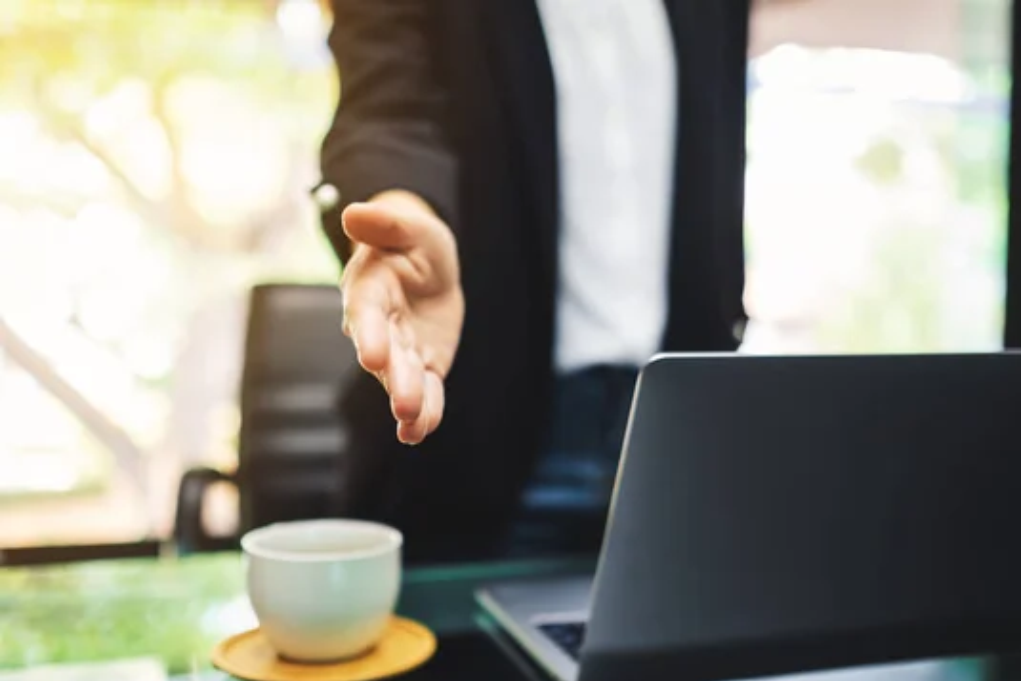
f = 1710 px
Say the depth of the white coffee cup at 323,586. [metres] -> About 1.025 metres from the camera.
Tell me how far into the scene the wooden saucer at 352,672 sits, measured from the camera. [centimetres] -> About 103.0 centimetres.
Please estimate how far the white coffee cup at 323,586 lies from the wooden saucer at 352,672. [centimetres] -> roughly 5.5 centimetres
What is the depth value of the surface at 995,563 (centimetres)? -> Maybe 107.0 centimetres.
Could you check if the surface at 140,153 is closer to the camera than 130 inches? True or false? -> True.
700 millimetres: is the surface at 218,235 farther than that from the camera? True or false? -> True.
